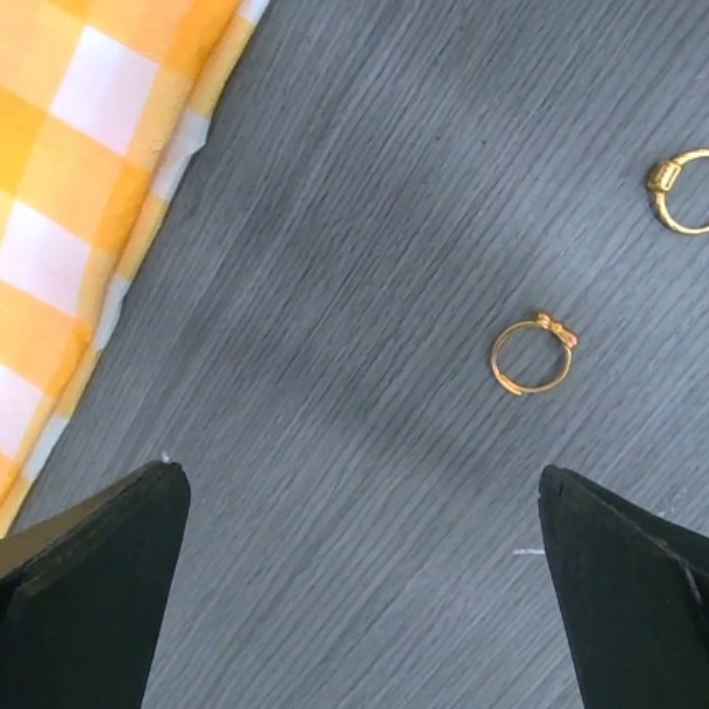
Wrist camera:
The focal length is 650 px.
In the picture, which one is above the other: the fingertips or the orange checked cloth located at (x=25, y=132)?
The orange checked cloth located at (x=25, y=132)
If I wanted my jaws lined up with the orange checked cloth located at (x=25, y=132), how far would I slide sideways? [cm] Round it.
Left by 9 centimeters
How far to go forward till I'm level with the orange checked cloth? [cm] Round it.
~8 centimeters
